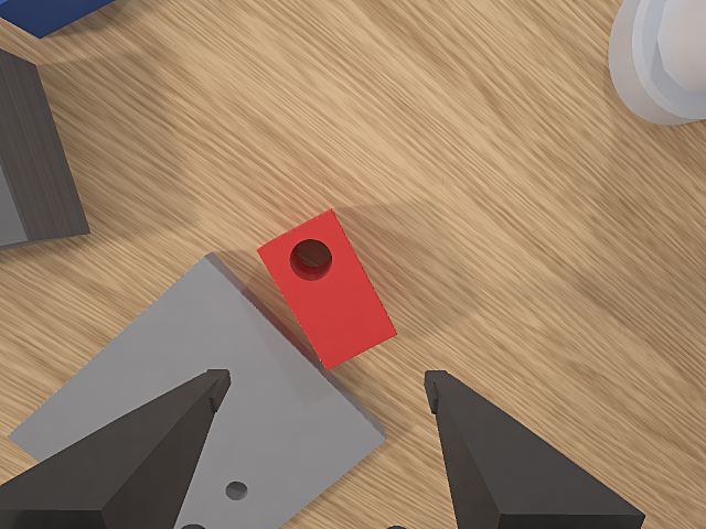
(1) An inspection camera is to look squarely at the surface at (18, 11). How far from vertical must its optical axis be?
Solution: Around 90 degrees.
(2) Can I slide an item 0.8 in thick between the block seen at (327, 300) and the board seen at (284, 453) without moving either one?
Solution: No.
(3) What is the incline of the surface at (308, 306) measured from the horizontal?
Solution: Around 0 degrees.
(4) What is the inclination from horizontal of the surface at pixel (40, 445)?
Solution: Around 0 degrees.
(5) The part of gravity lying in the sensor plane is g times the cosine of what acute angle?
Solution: Around 79 degrees.
